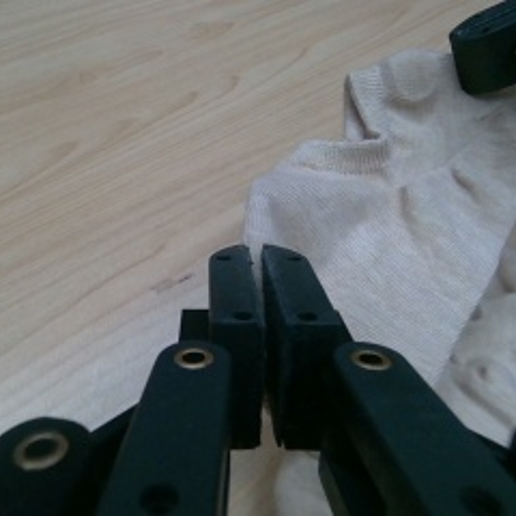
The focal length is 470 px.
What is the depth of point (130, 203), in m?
0.235
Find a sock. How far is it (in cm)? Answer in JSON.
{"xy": [394, 203], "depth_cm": 16.1}
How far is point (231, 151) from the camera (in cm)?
26.1
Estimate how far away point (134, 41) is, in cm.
33.7
